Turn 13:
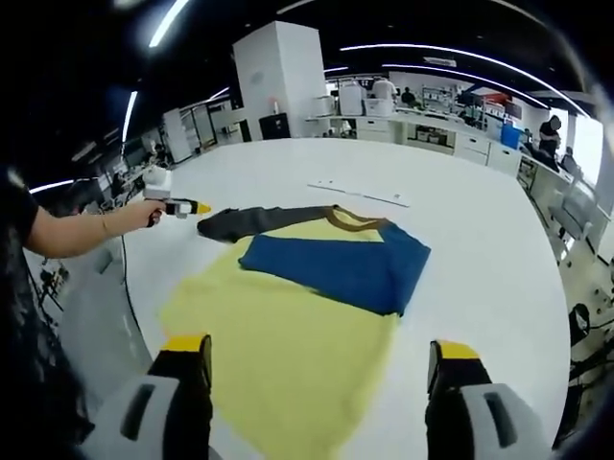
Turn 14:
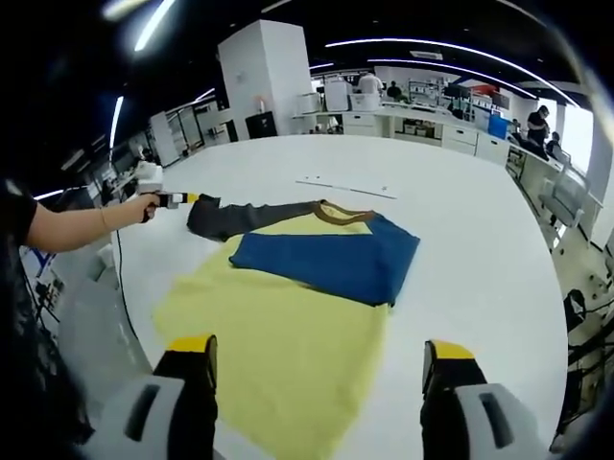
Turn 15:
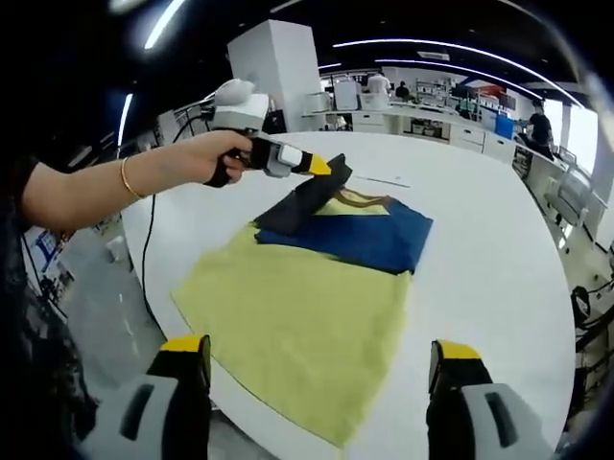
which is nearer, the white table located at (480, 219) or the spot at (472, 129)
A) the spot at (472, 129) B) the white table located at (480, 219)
B
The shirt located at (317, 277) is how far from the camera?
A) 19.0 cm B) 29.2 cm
B
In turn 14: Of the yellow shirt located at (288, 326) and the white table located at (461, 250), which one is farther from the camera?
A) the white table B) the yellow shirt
A
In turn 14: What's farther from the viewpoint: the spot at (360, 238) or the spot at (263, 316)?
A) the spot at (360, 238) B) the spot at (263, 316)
A
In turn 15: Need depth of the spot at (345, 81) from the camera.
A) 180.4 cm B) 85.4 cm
A
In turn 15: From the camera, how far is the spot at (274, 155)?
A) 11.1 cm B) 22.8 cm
B
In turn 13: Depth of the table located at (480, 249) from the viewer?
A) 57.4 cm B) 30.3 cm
B
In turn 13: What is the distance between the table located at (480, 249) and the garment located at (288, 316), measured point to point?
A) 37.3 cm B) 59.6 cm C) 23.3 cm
A
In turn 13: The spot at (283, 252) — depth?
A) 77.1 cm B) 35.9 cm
B
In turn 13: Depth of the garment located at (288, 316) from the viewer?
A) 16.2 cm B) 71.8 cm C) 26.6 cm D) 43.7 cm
C
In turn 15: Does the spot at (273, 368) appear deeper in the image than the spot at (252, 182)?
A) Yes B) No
B
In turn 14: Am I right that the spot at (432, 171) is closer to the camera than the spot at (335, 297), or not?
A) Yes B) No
B
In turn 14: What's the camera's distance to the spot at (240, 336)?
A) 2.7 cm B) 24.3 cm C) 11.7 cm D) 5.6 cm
B
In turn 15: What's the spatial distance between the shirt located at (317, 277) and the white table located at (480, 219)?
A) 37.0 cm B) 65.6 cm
A
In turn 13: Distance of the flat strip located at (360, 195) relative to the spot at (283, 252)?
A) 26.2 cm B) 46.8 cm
A
